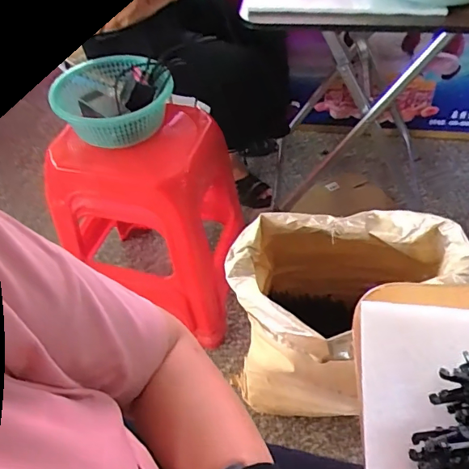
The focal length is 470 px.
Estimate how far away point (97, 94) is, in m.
0.952
